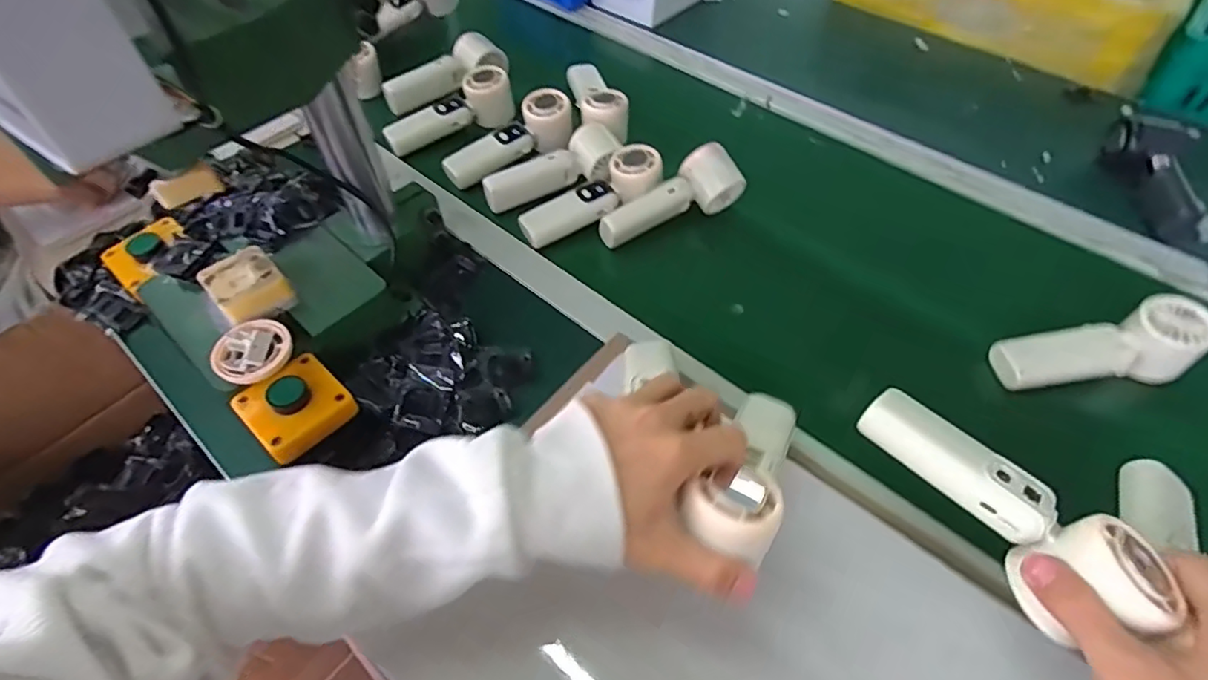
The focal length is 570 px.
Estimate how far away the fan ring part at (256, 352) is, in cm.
45.1
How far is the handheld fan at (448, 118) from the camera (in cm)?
70.7
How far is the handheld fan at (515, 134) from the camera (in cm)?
66.2
